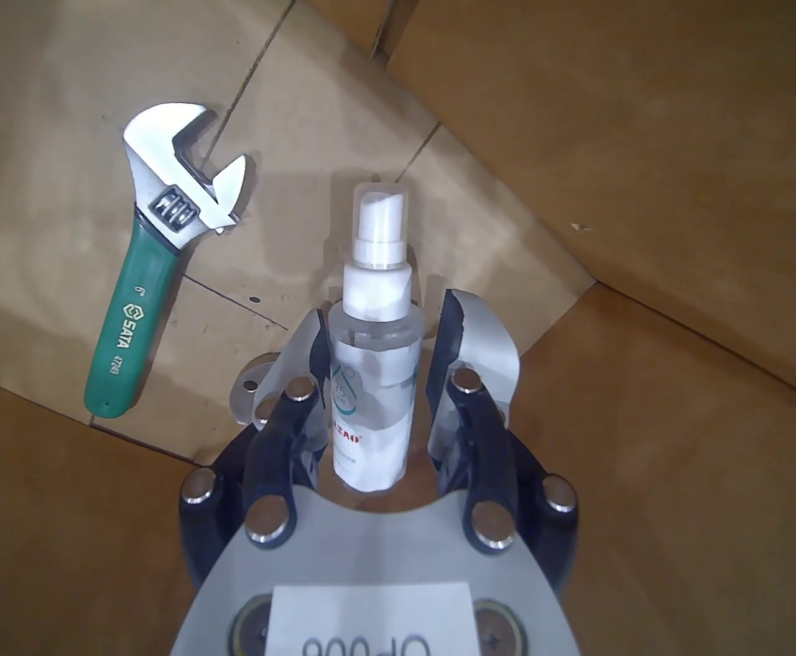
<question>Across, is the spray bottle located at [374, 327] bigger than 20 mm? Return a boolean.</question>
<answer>true</answer>
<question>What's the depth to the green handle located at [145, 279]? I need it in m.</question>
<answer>It's roughly 0.119 m from the lens.</answer>
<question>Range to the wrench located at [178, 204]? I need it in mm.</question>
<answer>Looks like 108 mm.</answer>
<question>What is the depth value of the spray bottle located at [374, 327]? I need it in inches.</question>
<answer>4.2 in, roughly.</answer>
